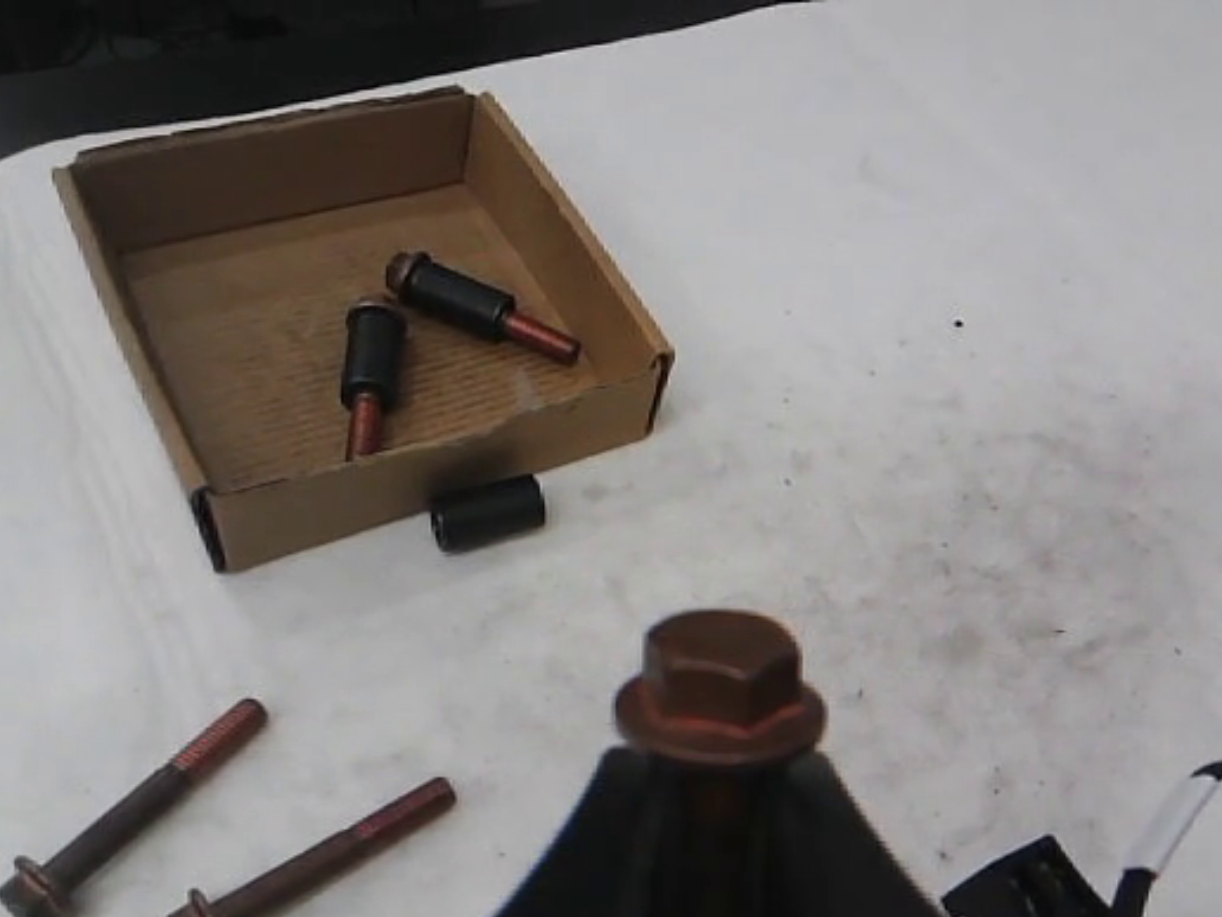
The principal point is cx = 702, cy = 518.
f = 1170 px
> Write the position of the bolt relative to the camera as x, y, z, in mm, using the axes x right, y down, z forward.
(1, 16, 107)
